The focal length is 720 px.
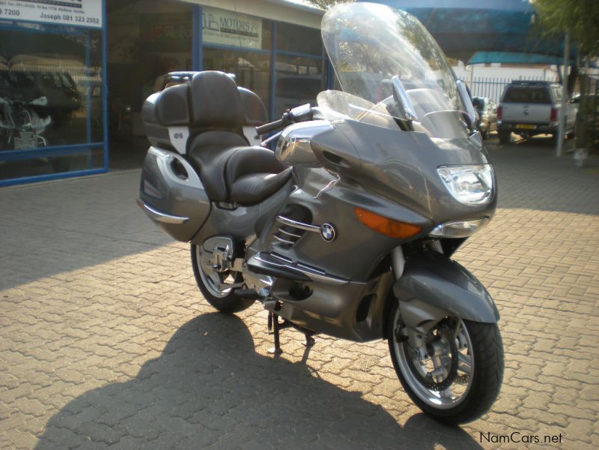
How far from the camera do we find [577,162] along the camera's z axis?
55.9ft

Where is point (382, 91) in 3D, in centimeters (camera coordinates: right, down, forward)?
(43, -68, 368)

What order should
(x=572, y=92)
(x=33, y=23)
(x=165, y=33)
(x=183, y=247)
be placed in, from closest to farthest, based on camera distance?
(x=183, y=247) → (x=33, y=23) → (x=165, y=33) → (x=572, y=92)

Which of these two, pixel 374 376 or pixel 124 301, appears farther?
pixel 124 301

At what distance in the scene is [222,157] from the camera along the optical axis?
16.1 ft

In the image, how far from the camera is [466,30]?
20.9 metres

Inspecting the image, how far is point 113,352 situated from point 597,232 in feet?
21.8

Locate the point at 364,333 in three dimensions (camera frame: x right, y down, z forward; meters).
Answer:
(0.34, 0.57, 3.76)

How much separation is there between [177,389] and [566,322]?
301cm

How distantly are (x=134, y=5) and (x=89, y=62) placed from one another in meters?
5.23

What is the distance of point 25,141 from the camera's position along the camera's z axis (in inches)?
453

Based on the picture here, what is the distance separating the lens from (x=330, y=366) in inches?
176

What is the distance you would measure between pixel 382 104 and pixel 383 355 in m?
1.79

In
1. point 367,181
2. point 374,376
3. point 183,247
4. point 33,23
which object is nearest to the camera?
point 367,181

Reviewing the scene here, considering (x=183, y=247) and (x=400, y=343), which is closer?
(x=400, y=343)

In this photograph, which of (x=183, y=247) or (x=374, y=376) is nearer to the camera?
(x=374, y=376)

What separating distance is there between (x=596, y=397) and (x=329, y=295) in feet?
5.51

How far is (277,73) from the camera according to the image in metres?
18.0

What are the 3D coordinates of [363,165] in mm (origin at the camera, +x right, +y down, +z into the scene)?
(311, -289, 3488)

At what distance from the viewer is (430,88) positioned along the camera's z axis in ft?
12.4

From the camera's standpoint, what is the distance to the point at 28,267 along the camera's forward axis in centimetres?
652

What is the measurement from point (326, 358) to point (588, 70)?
702 inches

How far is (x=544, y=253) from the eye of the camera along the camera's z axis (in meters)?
7.71
